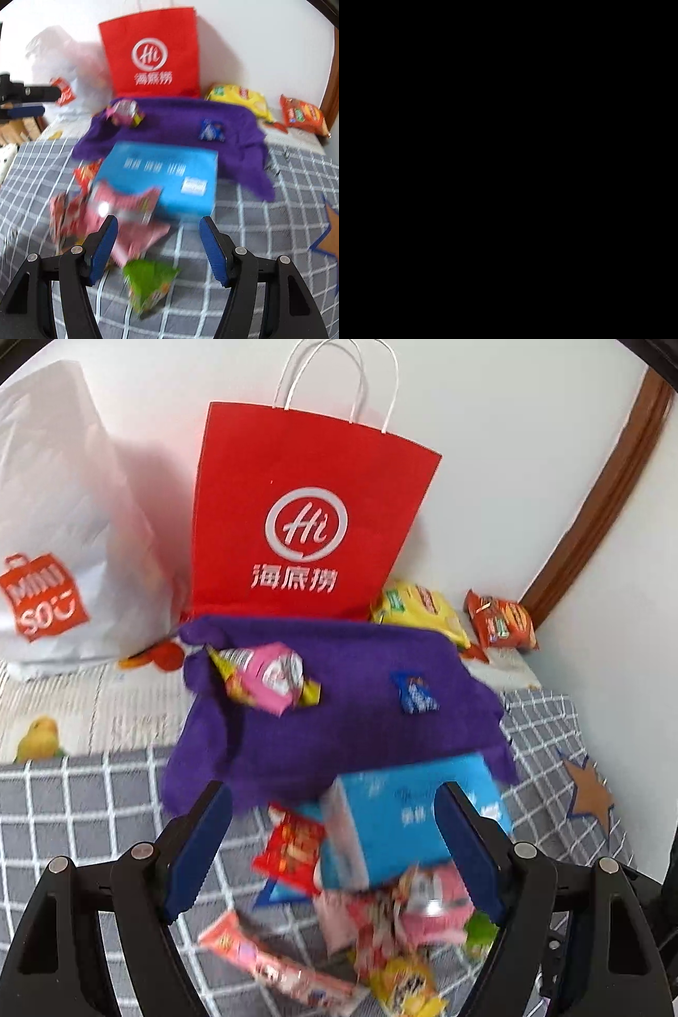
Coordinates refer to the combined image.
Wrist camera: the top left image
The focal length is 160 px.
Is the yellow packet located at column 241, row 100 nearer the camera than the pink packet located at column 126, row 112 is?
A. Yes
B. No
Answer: B.
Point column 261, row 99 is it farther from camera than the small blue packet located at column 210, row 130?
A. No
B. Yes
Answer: B.
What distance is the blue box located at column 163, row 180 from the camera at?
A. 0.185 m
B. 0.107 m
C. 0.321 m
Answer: A.
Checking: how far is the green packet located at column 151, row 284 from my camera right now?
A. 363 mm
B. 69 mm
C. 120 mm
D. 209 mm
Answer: C.
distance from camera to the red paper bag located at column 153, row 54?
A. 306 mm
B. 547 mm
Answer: A.
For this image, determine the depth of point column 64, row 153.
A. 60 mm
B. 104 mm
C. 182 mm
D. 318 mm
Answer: D.
